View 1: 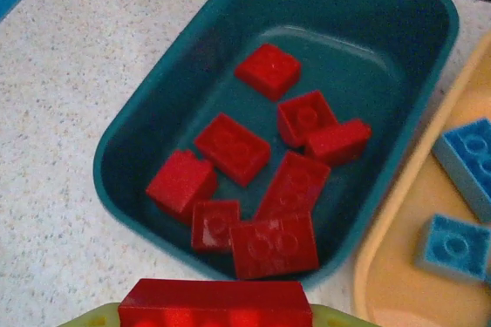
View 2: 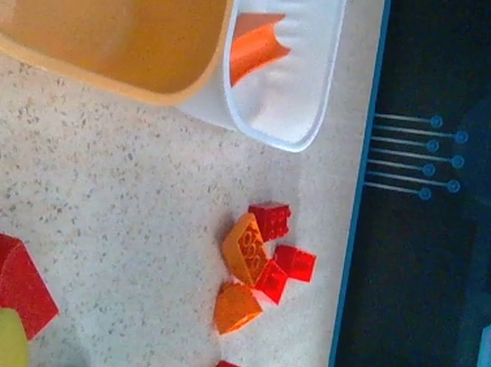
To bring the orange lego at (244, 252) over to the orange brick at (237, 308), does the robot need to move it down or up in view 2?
Down.

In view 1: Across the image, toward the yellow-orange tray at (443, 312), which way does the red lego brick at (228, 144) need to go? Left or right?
Right.

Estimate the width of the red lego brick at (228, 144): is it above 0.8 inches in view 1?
Yes.

